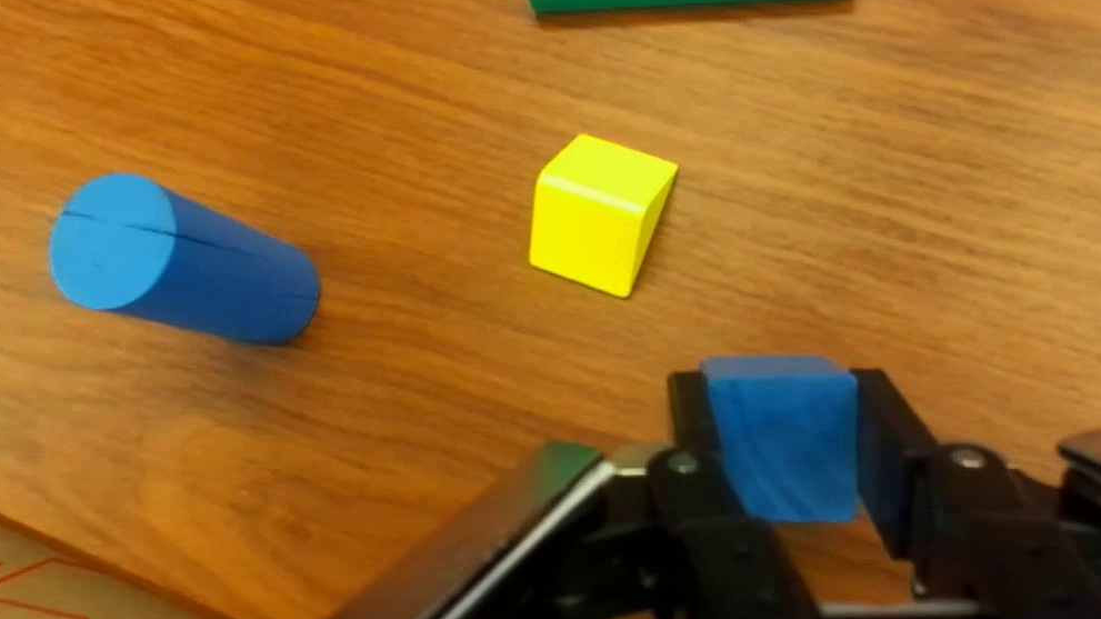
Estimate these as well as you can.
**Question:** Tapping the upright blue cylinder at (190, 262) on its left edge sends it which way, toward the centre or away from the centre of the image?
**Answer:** toward the centre

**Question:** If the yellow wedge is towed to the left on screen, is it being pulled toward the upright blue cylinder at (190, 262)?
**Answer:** yes

